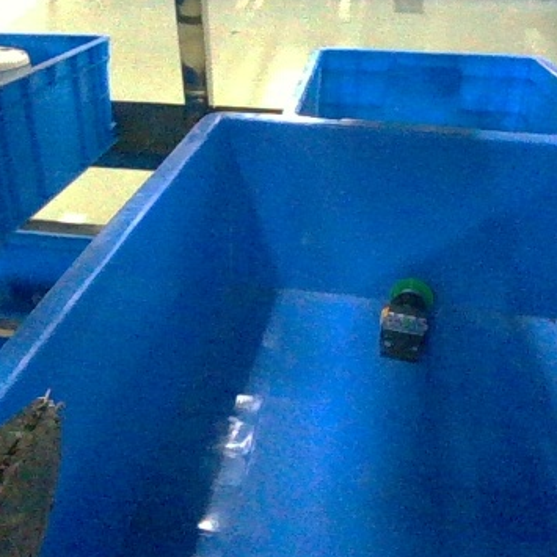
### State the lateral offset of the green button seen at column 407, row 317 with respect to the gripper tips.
Right: 0.108 m.

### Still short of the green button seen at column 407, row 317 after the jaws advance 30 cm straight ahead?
Yep.

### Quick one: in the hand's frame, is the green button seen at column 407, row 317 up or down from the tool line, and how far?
Down: 0.224 m.

